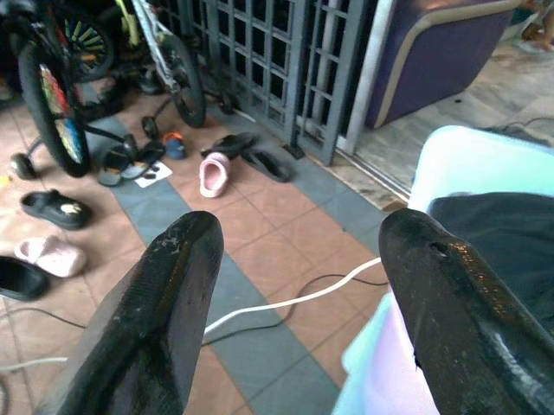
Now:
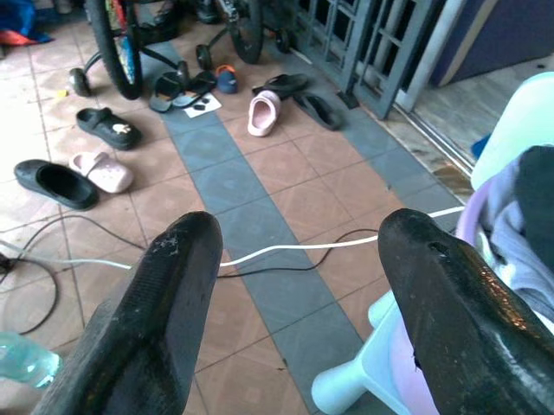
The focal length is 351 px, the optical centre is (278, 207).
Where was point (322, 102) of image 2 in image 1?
[269, 156]
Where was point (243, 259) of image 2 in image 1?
[211, 327]
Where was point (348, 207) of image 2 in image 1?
[308, 256]
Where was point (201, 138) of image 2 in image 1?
[154, 207]
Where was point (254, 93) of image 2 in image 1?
[203, 156]
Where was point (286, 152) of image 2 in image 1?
[240, 210]
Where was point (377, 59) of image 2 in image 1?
[314, 112]
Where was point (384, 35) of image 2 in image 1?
[317, 91]
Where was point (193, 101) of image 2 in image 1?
[143, 171]
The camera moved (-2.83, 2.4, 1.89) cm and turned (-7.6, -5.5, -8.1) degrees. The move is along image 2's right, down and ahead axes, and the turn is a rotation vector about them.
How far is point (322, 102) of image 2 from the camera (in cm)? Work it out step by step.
Match in image 1: (269, 156)
Lens distortion: small
With the camera's turn undone = (269, 156) rotated by (7.6, 5.5, 8.1) degrees = (314, 109)
Shift in x = 314 − 322 = -8 px, too small to triangulate
Depth ≈ 127.1 cm
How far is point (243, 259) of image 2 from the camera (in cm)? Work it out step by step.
Match in image 1: (211, 327)
Lens distortion: small
With the camera's turn undone = (211, 327) rotated by (7.6, 5.5, 8.1) degrees = (235, 268)
Shift in y = 268 − 259 = 9 px, too small to triangulate
Depth ≈ 91.4 cm
